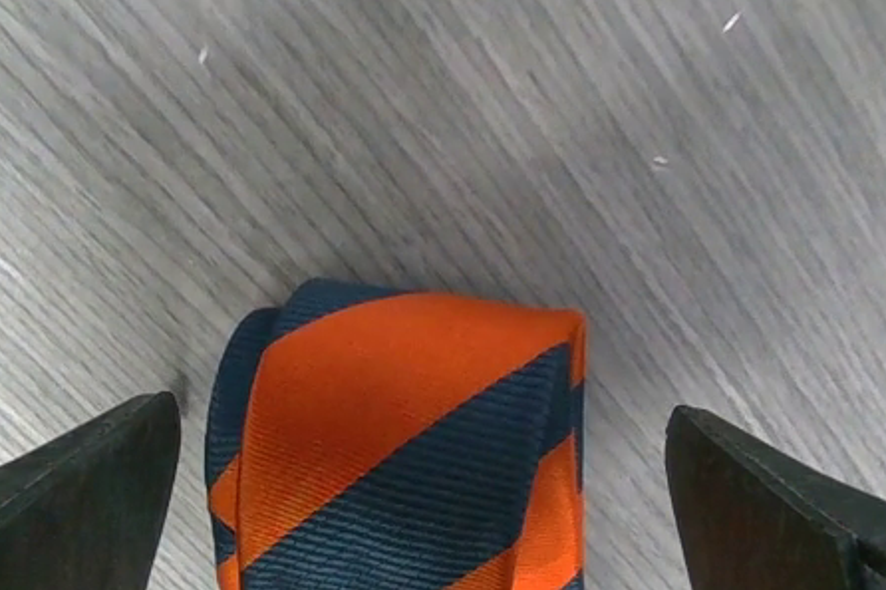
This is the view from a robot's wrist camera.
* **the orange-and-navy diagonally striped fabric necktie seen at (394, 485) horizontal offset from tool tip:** Left: 0.2 centimetres.
